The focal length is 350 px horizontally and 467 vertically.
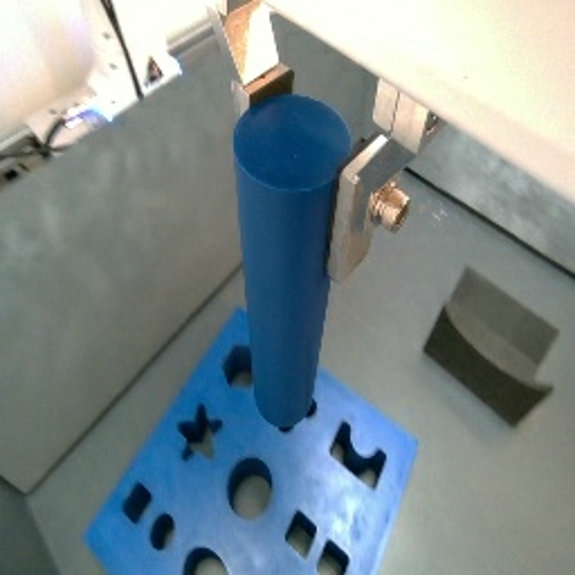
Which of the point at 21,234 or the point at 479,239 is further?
the point at 479,239

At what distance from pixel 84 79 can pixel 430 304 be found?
0.85 metres

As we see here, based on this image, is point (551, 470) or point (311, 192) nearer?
point (311, 192)

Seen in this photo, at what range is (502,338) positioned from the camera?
453mm

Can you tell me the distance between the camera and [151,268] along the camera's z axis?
1.447 feet

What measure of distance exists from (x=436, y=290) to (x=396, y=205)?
0.43 meters

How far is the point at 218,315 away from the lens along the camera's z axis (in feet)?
1.58

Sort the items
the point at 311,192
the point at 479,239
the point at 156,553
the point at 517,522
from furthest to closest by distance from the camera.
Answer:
1. the point at 479,239
2. the point at 517,522
3. the point at 156,553
4. the point at 311,192

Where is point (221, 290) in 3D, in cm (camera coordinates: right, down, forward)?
(-8.4, 0.1, 50.0)

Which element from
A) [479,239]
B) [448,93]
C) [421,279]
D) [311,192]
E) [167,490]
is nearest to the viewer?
[448,93]

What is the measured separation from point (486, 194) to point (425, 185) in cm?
9.4

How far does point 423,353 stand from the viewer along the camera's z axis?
0.45 m

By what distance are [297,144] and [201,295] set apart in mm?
381

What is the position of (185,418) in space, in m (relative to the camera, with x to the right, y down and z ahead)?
(-0.099, 0.100, 0.363)

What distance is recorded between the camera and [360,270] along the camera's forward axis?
1.695 ft

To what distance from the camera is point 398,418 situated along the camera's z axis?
0.41 metres

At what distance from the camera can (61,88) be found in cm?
80.3

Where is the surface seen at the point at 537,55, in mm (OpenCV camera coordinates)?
(46, -32, 63)

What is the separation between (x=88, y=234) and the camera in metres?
0.40

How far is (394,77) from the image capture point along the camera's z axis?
7.8 cm

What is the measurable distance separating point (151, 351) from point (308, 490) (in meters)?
0.24

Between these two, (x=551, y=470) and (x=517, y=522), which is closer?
(x=517, y=522)

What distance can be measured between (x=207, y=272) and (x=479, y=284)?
1.201ft
